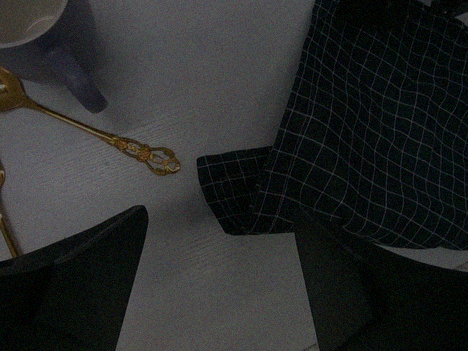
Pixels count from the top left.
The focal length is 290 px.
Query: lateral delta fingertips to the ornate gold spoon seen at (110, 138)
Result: Left: 0.100 m
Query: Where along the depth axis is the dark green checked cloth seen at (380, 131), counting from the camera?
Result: 0.284 m
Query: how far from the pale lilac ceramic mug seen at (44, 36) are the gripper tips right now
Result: 0.131 m
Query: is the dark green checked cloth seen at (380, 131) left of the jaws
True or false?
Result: False
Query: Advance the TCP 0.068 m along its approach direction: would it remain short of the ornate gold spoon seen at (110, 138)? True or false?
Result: True
